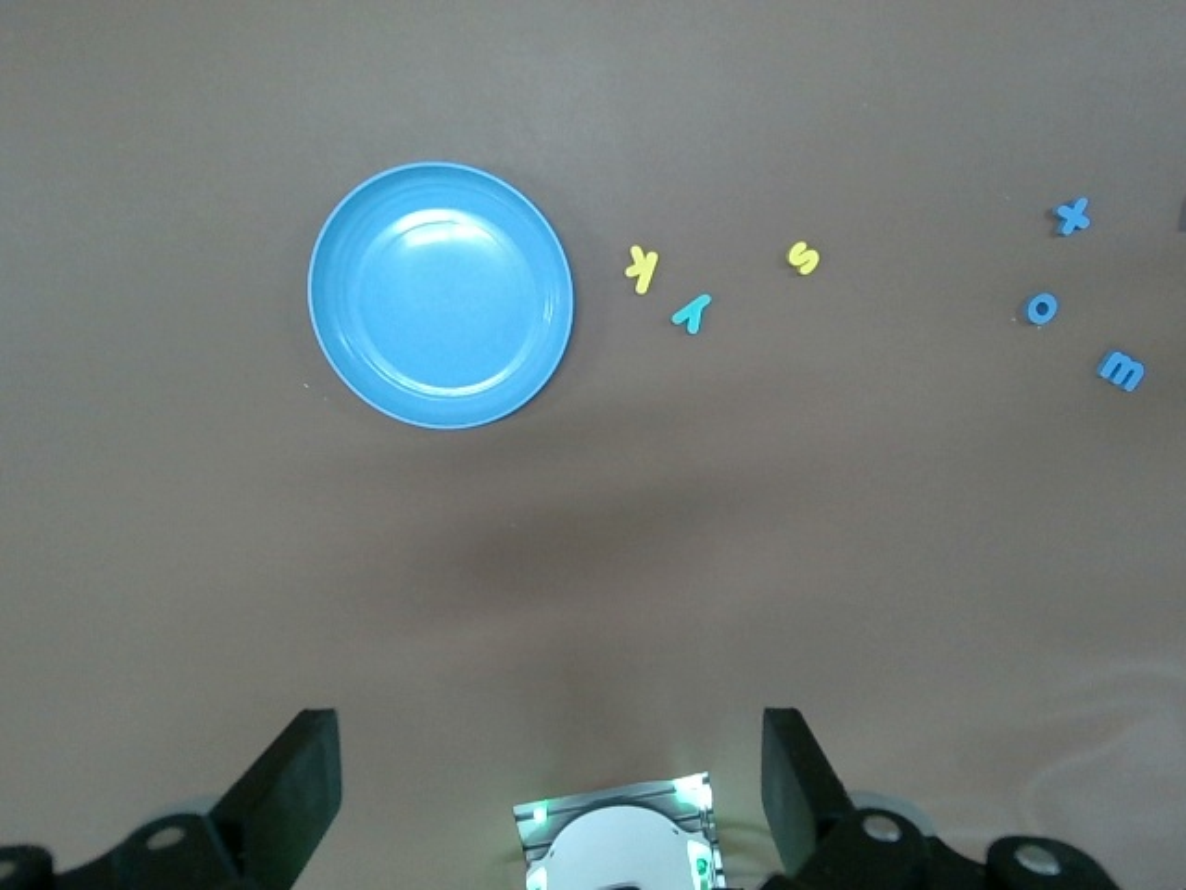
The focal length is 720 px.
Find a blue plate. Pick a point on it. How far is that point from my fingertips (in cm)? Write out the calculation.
Where the fingertips would meet: at (553, 725), depth: about 16.4 cm
Blue plate: at (438, 269), depth: about 55.3 cm
Ahead = object depth - fingertip depth = 55.3 - 16.4 = 38.9 cm
Right of the fingertips: about -11.3 cm
Down from the fingertips: about -20.4 cm
Distance = sqrt(ahead^2 + right^2 + down^2) = sqrt(38.9^2 + (-11.3)^2 + (-20.4)^2) = 45.4 cm
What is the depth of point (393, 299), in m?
0.556
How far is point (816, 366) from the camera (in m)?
0.600
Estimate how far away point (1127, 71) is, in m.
0.553
